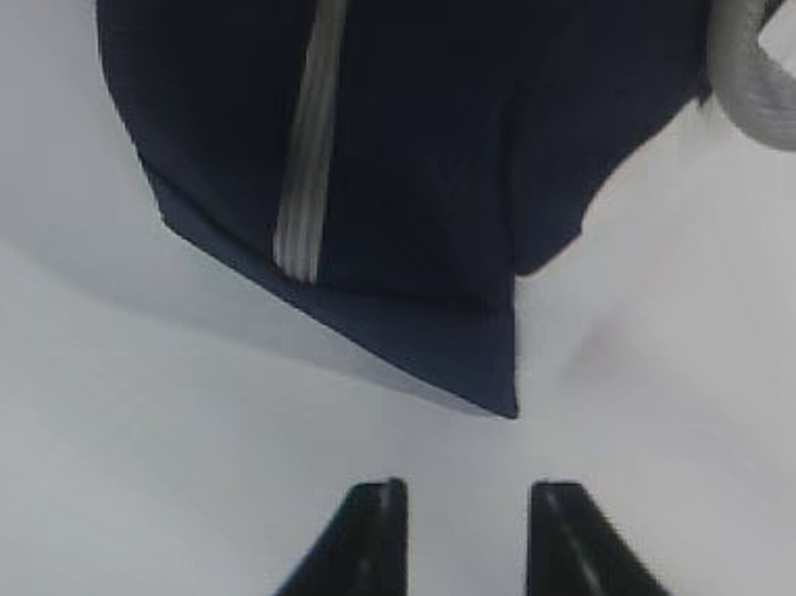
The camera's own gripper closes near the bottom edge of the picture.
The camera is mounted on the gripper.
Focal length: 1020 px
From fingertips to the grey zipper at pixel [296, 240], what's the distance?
The fingertips are 183 millimeters from the grey zipper at pixel [296, 240].
